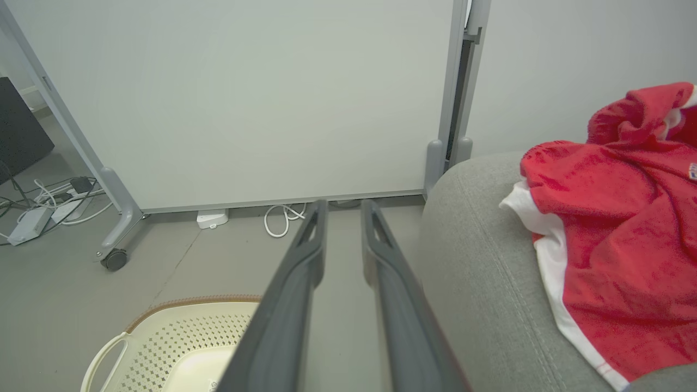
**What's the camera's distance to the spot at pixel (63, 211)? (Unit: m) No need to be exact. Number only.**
0.99

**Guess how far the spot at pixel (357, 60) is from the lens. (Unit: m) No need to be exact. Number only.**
0.59

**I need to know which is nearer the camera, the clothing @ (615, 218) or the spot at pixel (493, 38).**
clothing @ (615, 218)

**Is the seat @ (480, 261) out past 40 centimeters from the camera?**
No.

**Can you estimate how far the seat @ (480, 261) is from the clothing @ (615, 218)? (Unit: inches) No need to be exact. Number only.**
5

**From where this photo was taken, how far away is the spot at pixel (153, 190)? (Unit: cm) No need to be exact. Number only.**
81

